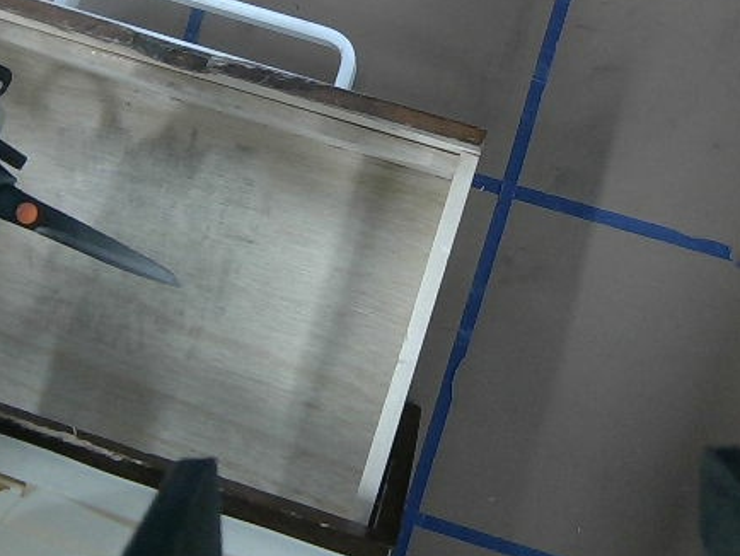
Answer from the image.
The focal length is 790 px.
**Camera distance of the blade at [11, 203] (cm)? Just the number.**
38

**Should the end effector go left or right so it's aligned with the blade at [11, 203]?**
left

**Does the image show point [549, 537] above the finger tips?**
no

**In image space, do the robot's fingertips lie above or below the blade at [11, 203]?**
below

